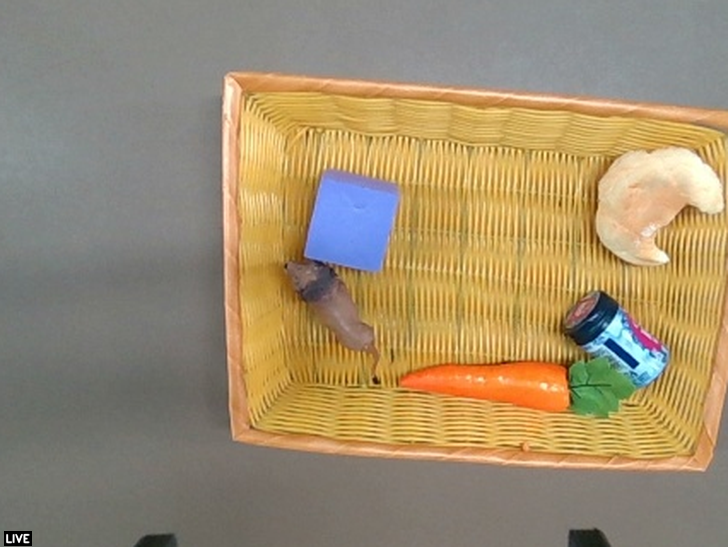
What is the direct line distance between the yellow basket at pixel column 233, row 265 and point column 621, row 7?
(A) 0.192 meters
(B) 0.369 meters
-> (B)
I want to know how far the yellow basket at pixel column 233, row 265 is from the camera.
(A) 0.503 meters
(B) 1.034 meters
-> (A)
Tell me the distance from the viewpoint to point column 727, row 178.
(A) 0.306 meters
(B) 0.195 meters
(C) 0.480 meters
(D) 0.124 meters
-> (C)
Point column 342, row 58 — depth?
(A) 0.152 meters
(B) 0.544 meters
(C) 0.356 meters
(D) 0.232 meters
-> (B)
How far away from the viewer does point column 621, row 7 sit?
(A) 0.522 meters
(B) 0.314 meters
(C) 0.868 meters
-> (A)
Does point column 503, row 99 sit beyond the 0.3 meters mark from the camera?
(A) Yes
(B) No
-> (A)
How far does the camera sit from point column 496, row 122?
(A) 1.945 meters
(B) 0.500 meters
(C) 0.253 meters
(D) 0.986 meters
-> (B)
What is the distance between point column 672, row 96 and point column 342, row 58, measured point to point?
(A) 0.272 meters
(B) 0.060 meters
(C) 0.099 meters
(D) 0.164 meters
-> (A)
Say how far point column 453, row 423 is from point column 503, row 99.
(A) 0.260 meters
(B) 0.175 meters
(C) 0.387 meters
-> (A)
